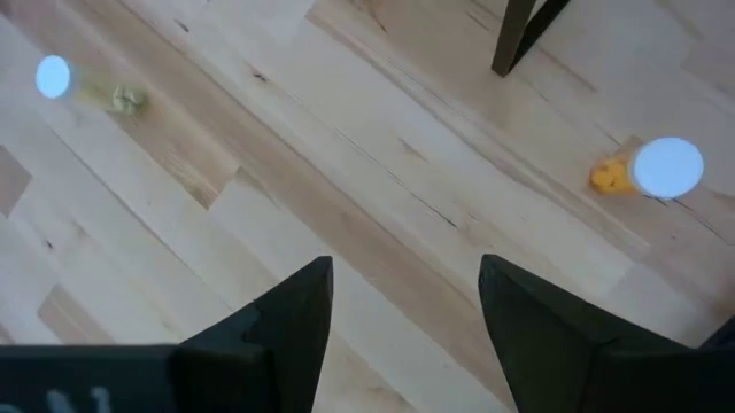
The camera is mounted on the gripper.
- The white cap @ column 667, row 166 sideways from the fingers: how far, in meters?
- Approximately 0.118 m to the right.
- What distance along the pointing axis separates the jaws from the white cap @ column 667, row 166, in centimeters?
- About 6.0 cm.
